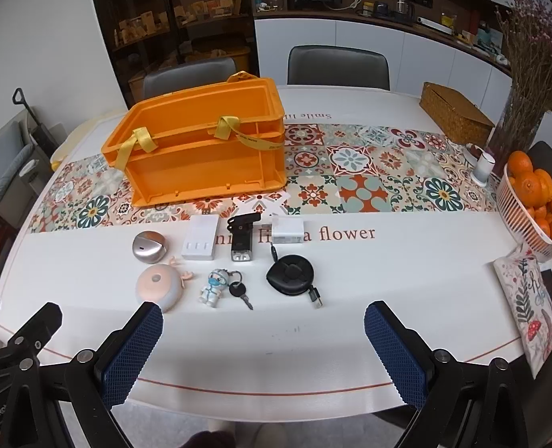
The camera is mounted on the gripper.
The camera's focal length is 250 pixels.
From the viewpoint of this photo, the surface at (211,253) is 336 mm away.
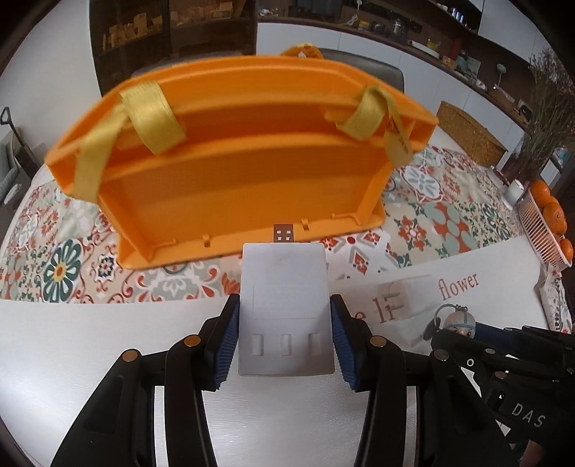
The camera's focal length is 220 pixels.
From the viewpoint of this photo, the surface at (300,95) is 100 mm away.
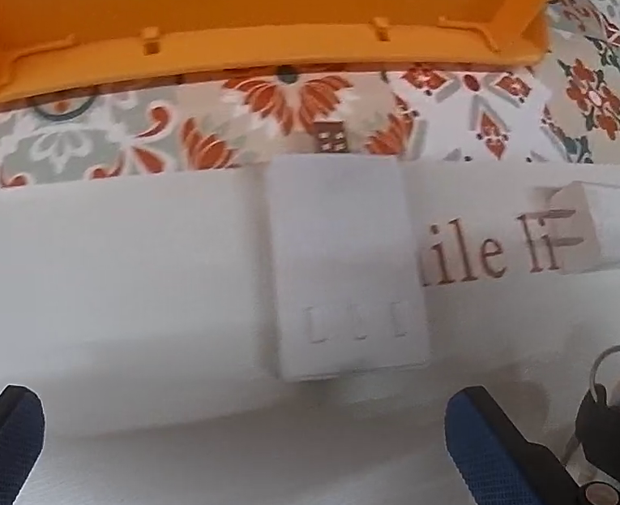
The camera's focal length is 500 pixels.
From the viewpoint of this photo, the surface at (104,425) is 141 mm away.
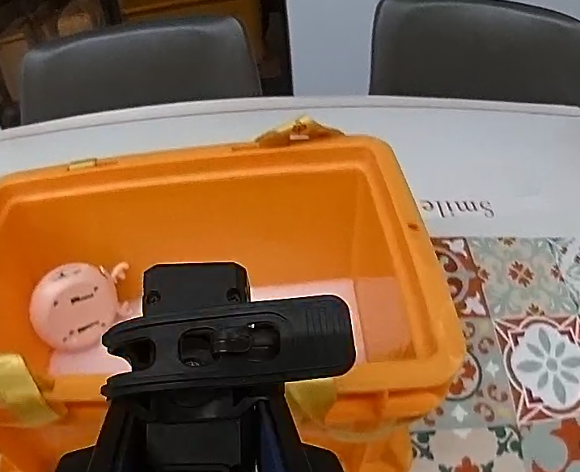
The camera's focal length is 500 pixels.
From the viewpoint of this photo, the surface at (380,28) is 686 mm away.
